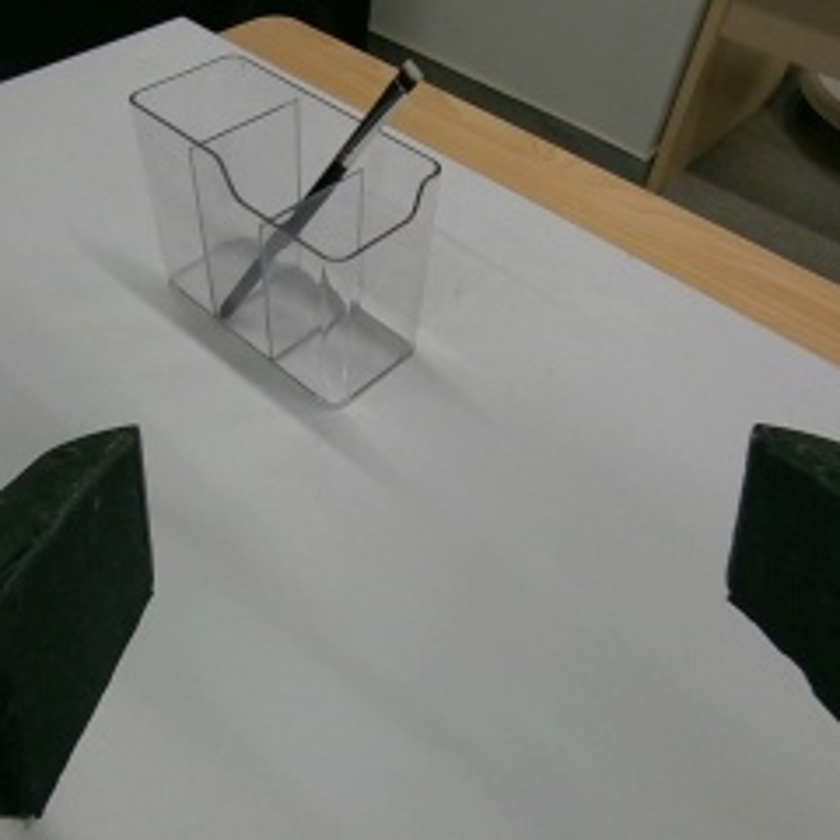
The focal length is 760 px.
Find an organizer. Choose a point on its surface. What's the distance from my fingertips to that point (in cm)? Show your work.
Where the fingertips would meet: pixel (432, 477), depth ≈ 11.2 cm
Organizer: pixel (243, 134), depth ≈ 32.1 cm
Forward = object depth − fingertip depth = 32.1 − 11.2 = 20.9 cm
Right of the fingertips ≈ -6.3 cm
Down from the fingertips ≈ -13.0 cm
Straight-line distance = √(forward² + right² + down²) = √(20.9² + (-6.3)² + (-13.0)²) = 25.4 cm
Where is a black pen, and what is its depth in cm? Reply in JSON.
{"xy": [407, 78], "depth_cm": 28.9}
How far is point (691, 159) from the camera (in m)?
1.590
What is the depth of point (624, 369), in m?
0.370
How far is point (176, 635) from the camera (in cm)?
27.4
